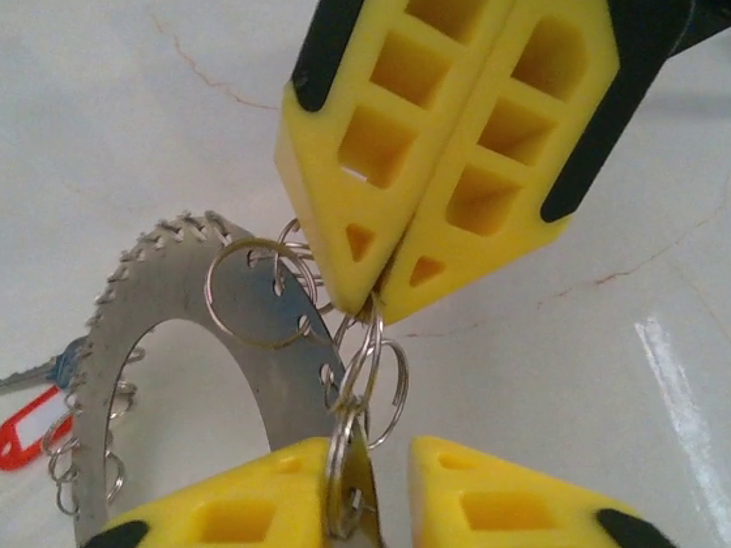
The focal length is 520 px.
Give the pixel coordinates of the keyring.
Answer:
(59, 453)

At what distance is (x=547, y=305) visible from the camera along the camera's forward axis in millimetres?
189

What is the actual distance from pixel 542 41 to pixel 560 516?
0.069 m

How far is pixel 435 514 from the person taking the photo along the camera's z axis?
0.065m

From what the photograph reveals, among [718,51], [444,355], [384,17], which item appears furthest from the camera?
[718,51]

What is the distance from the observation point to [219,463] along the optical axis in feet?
0.586

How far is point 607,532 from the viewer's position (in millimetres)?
60

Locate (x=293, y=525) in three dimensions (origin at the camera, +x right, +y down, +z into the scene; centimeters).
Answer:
(-0.9, 3.1, 6.3)

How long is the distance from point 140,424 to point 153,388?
1.4 centimetres

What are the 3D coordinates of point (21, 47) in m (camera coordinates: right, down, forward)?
(-0.233, -0.154, 0.342)

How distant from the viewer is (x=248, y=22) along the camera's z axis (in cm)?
31.4

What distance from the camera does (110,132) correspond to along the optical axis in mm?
281

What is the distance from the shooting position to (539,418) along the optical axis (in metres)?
0.169

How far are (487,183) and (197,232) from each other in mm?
72

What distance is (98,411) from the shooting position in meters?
0.153

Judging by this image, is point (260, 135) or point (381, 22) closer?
point (381, 22)

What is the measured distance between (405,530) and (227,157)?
7.39 inches
